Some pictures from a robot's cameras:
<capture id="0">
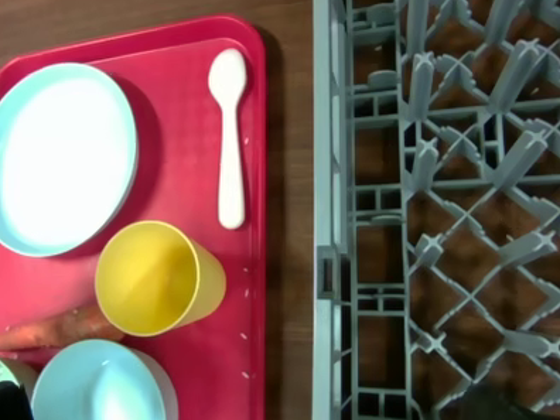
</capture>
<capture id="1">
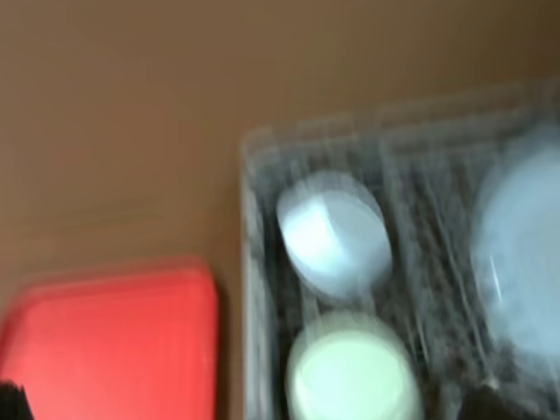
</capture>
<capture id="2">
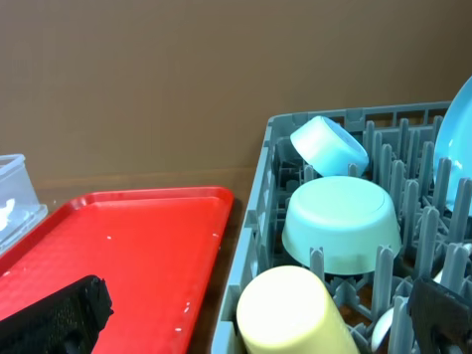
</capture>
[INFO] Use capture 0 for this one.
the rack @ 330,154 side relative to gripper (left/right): right
